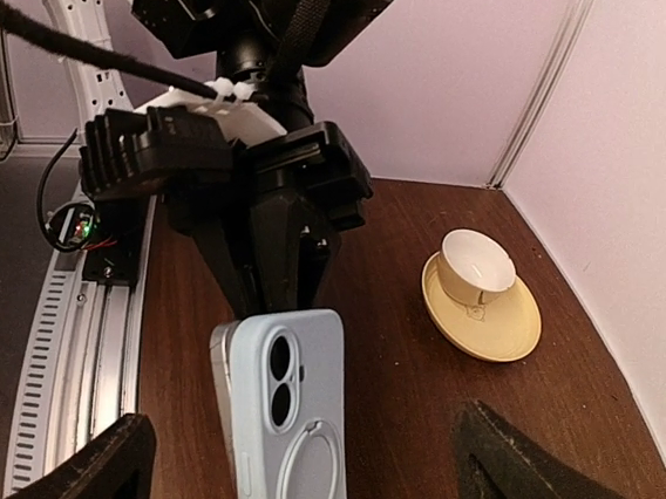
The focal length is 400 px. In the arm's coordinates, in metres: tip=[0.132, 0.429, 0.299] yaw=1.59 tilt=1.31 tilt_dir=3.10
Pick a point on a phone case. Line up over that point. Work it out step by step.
Phone case: pixel (286, 390)
Going straight down, the gripper lands at: (277, 470)
Gap right in the image ≈ 0.002 m
Gap up in the image ≈ 0.028 m
Image right, in the arm's axes = (cos(yaw), sin(yaw)) = (cos(1.59), sin(1.59)) = (-0.019, 1.000)
Image up, in the arm's axes = (-sin(yaw), cos(yaw)) = (-1.000, -0.019)
Move = gap right × image right + gap up × image up = 0.002 × (-0.019, 1.000) + 0.028 × (-1.000, -0.019) = (-0.028, 0.001) m
Target = tip + move = (0.132, 0.429) + (-0.028, 0.001) = (0.104, 0.430) m
Length of the move = √((-0.028)² + 0.001²) = 0.028 m
Already lined up (within 0.02 m)? 0.028 ≥ 0.02, so no
